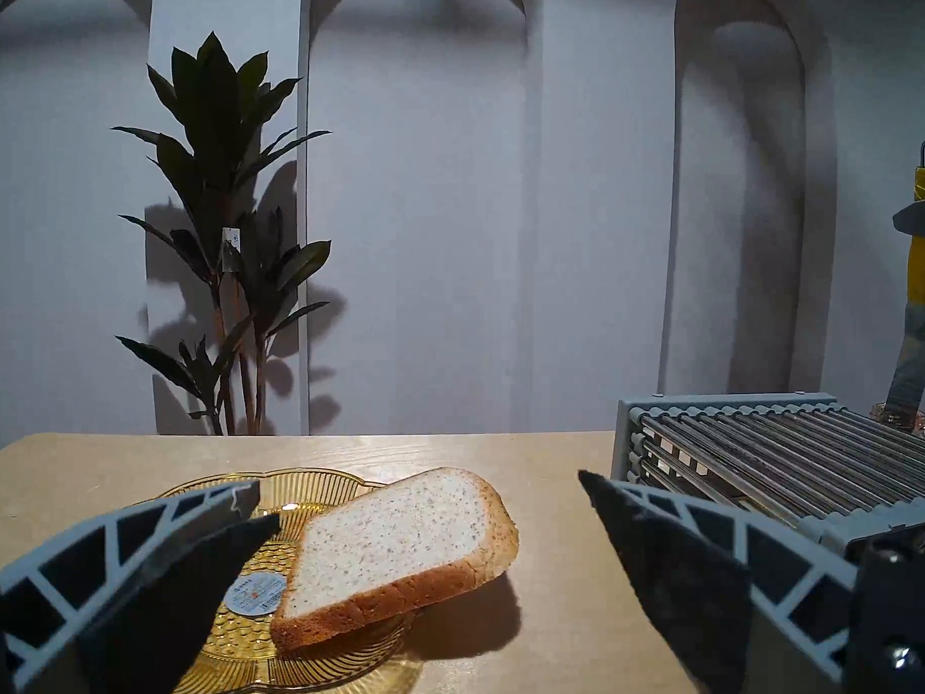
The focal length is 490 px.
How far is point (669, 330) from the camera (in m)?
1.939
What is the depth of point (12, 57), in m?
1.476
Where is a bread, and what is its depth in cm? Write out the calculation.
Pixel: (433, 534)
Edge pixels: (287, 586), (505, 511)
Size in the image = √((505 − 287)² + (586 − 511)²) = 231 px
Real size ≈ 13.0 cm
Depth = focal length × real size / size in the image = 490 × 13.0 / 231 = 27.6 cm
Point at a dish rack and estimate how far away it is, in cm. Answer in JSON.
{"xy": [850, 482], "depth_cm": 24.5}
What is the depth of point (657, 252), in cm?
168.4
